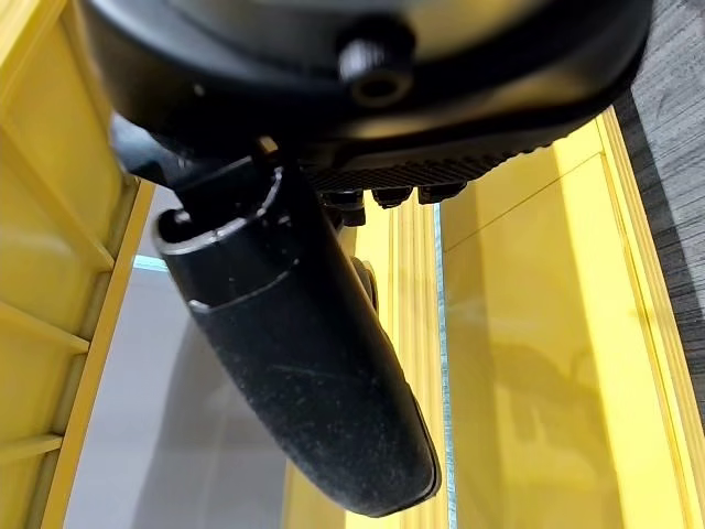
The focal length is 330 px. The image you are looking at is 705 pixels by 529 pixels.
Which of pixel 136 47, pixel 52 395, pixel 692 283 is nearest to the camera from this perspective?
pixel 136 47

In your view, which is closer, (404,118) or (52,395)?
(404,118)

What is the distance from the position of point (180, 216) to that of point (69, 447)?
42.1 centimetres

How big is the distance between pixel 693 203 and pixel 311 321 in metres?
0.795

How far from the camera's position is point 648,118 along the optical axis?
0.652 m

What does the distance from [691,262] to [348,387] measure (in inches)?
29.79

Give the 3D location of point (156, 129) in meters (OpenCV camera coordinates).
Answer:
(-0.033, -0.025, 0.056)

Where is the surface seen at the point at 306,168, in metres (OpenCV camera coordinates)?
(-0.009, -0.022, 0.068)

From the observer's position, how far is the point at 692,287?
551mm

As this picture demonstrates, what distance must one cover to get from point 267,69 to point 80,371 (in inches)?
17.39

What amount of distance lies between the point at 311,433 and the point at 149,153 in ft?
0.216

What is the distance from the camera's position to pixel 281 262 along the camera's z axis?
6.1cm

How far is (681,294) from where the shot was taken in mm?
559

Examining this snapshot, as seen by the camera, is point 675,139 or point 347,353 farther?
point 675,139

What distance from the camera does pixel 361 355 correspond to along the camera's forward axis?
0.072 m

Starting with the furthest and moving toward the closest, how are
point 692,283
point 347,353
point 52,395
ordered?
point 692,283, point 52,395, point 347,353

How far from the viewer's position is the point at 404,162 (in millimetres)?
68

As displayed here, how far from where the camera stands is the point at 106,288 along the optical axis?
39.9cm

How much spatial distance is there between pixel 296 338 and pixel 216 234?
25 millimetres

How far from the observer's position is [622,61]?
0.053 metres

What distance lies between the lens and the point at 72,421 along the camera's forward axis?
13.47 inches

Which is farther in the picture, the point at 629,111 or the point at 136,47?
the point at 629,111

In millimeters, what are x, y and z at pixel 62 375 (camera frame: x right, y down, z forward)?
(-305, 106, 346)
